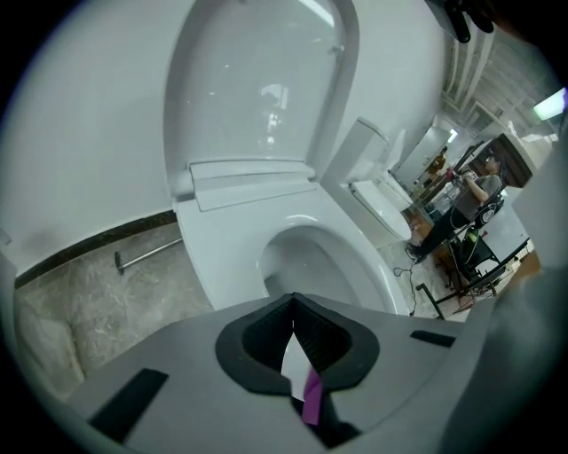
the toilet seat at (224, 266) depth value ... 177mm
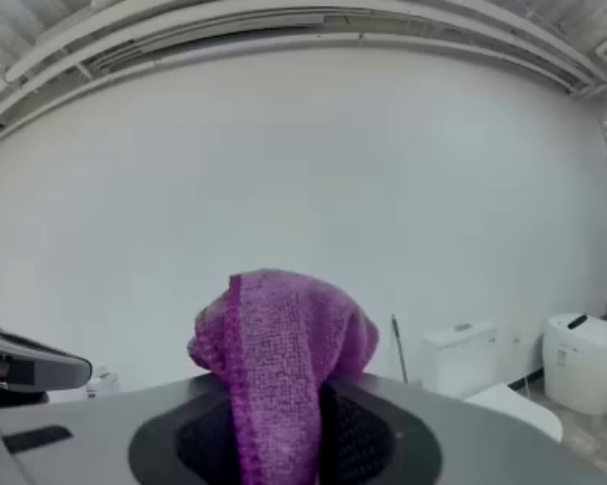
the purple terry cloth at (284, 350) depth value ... 79mm
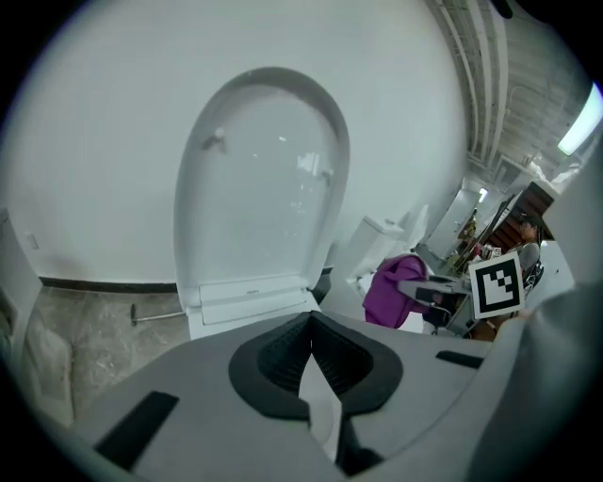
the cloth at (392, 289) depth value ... 215mm
